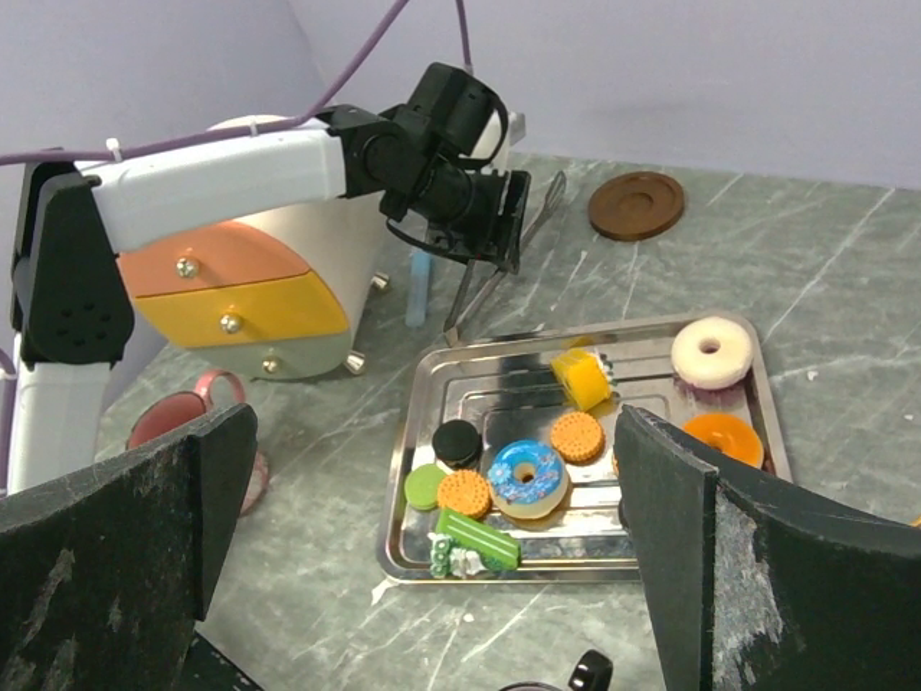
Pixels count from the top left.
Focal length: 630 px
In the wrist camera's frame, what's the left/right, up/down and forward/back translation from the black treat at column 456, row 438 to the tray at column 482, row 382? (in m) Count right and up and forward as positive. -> [0.027, 0.051, 0.049]
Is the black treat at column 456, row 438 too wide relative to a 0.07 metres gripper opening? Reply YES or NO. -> NO.
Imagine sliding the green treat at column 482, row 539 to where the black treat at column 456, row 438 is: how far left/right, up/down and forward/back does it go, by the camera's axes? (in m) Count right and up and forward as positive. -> [-0.021, 0.070, 0.088]
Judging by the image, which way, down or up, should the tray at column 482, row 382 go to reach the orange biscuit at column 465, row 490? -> down
